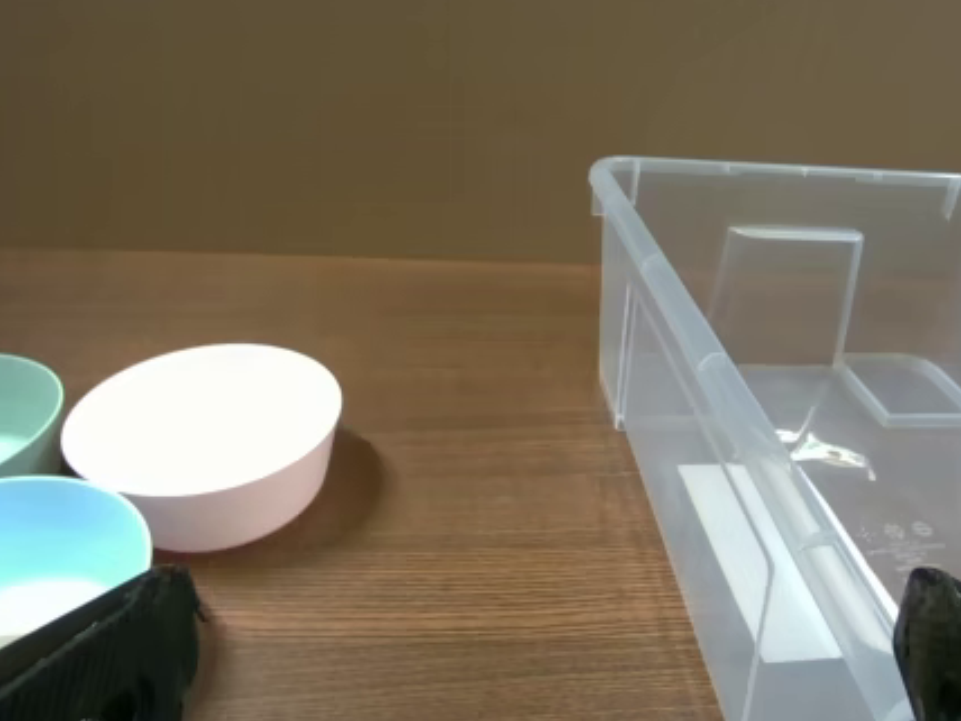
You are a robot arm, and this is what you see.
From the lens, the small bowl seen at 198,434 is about 38.5 centimetres away.
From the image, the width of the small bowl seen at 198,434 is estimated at 11.3 centimetres.
